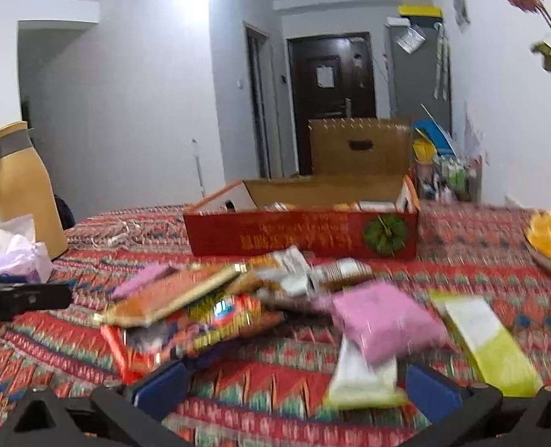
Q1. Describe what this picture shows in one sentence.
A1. A pile of colorful packets lies on a patterned cloth in front of an open red box, in a room with pale walls and a dark door, with gripper fingers visible at the bottom.

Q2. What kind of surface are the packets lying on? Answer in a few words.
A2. A patterned red cloth

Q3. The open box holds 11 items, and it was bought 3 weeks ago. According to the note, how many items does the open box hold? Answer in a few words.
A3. 11 items

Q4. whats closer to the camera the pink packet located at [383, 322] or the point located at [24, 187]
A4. the pink packet

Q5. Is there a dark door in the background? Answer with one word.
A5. Yes

